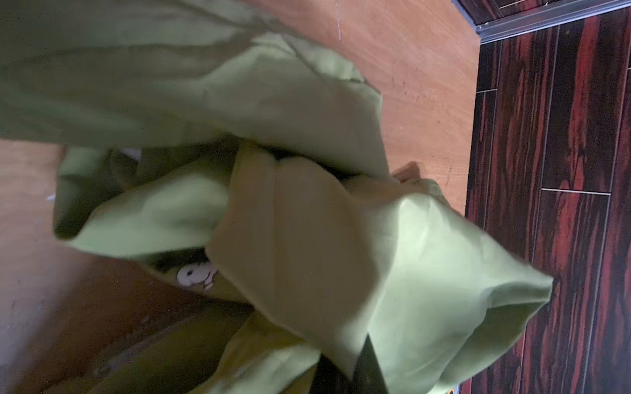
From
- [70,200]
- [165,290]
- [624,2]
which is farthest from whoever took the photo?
[624,2]

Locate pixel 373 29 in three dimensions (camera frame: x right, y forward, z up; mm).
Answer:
(77, 325, 207)

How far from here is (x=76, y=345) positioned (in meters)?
0.182

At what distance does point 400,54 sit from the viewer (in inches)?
14.51

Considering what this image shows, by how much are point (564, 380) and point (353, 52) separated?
2.553 ft

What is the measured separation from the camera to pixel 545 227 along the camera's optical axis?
1.710ft

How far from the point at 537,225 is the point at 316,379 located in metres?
0.691

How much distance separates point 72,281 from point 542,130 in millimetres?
772

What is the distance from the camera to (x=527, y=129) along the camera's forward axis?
54.0 centimetres

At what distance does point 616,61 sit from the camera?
42.4cm

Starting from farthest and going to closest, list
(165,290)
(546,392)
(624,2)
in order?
(546,392) → (624,2) → (165,290)

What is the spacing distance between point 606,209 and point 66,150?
2.560 feet

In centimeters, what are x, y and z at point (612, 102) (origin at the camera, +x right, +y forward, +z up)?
(58.8, 43.1, 17.6)

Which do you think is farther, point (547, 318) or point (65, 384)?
point (547, 318)

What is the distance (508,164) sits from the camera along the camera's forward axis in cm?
57.2

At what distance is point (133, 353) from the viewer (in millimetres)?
189

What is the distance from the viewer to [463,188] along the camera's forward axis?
580 mm

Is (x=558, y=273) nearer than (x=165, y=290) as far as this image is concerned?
No

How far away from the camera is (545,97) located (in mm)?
511

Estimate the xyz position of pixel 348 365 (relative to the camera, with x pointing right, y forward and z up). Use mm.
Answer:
(10, 76, -47)

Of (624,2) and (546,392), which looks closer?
(624,2)

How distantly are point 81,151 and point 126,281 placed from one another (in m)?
0.084

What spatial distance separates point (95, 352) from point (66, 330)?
23 millimetres
